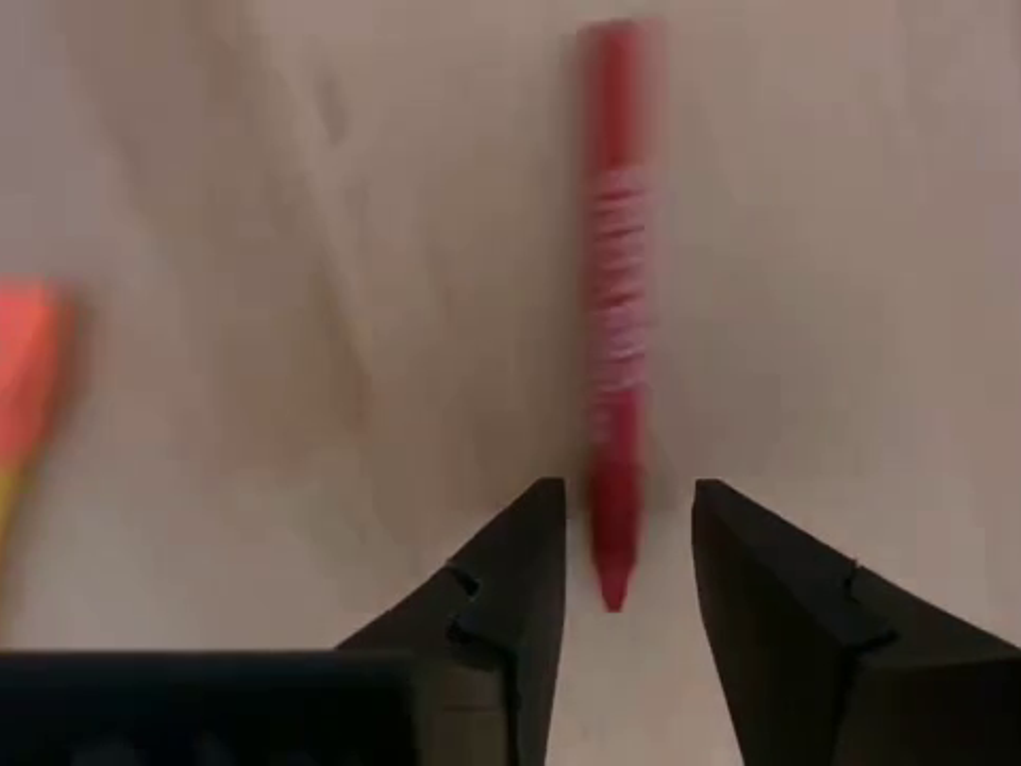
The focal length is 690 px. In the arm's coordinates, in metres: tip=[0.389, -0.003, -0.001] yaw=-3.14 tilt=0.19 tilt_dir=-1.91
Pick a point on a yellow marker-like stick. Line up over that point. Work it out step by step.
Yellow marker-like stick: at (7, 364)
Where the gripper would land: (637, 503)
Gap right in the image ≈ -0.090 m
Gap up in the image ≈ 0.023 m
Image right, in the arm's axes = (cos(yaw), sin(yaw)) = (cos(-3.14), sin(-3.14)) = (-1.000, -0.002)
Image up, in the arm's axes = (-sin(yaw), cos(yaw)) = (0.002, -1.000)
Move = gap right · image right + gap up · image up = -0.090 · (-1.000, -0.002) + 0.023 · (0.002, -1.000) = (0.090, -0.023) m
Target = tip + move = (0.389, -0.003) + (0.090, -0.023) = (0.479, -0.026) m
Distance to move = √(0.090² + (-0.023)²) = 0.093 m
Lined up already (within 0.02 m)? 0.093 ≥ 0.02, so no
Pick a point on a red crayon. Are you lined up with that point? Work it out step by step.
Red crayon: at (615, 41)
Where the gripper would land: (637, 503)
Gap right in the image ≈ -0.005 m
Gap up in the image ≈ 0.068 m
Image right, in the arm's axes = (cos(yaw), sin(yaw)) = (cos(-3.14), sin(-3.14)) = (-1.000, -0.002)
Image up, in the arm's axes = (-sin(yaw), cos(yaw)) = (0.002, -1.000)
Move = gap right · image right + gap up · image up = -0.005 · (-1.000, -0.002) + 0.068 · (0.002, -1.000) = (0.005, -0.068) m
Target = tip + move = (0.389, -0.003) + (0.005, -0.068) = (0.394, -0.071) m
Distance to move = √(0.005² + (-0.068)²) = 0.068 m
Lined up (within 0.02 m)? 0.068 ≥ 0.02, so no
